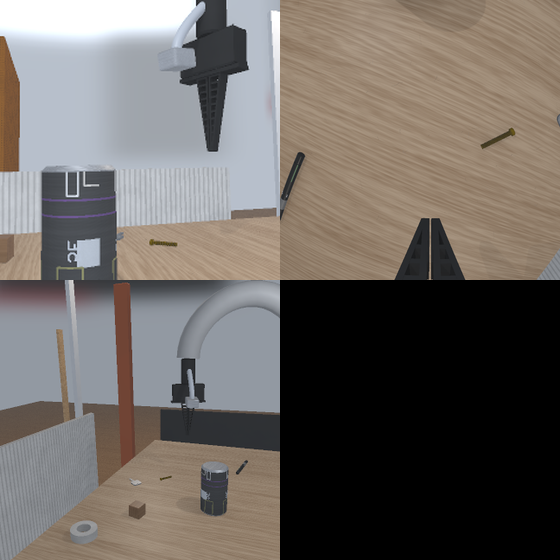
Based on this photo, what's the distance between the bolt at (498, 138) and the pen at (289, 186)? Answer in a sentence. -> I get 10.7 inches.
Based on this photo, what's the distance between the point at (390, 252) and the point at (364, 274)? Answer in a sentence. -> I get 2.6 inches.
Based on this photo, what's the distance between the point at (329, 106) and the point at (456, 63)? Answer in a sentence. -> I get 6.1 inches.
Based on this photo, what's the distance between the point at (422, 152) and the point at (493, 228)? Answer in a sentence. -> I get 5.4 inches.
